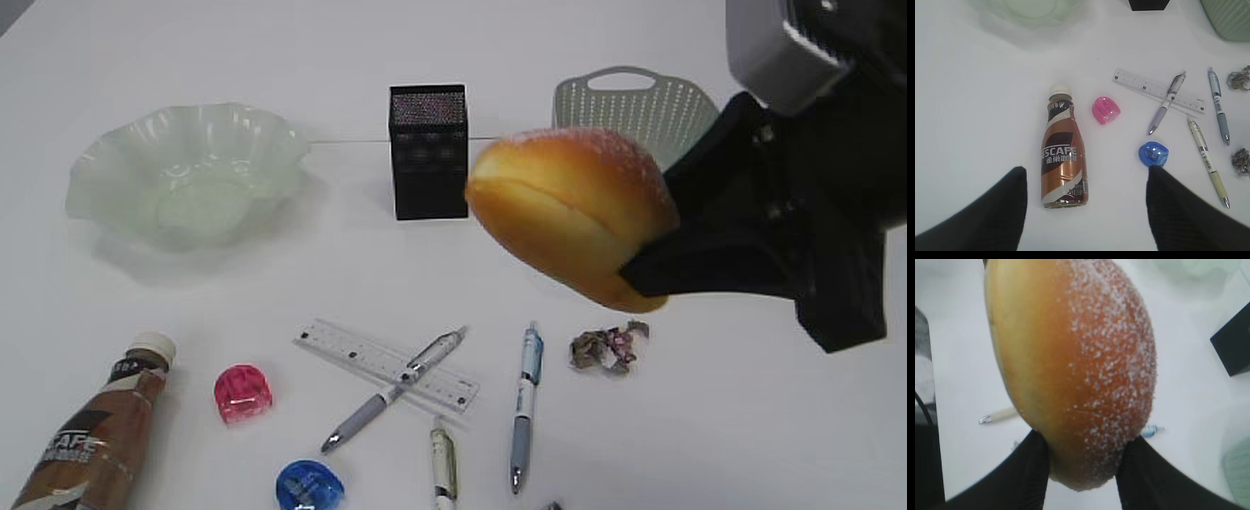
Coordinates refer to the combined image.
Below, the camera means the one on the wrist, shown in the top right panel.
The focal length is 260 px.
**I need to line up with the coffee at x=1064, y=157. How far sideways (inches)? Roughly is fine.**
Best guess: 1 inch to the left.

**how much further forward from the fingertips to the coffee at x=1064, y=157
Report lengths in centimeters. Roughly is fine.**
17 centimeters ahead.

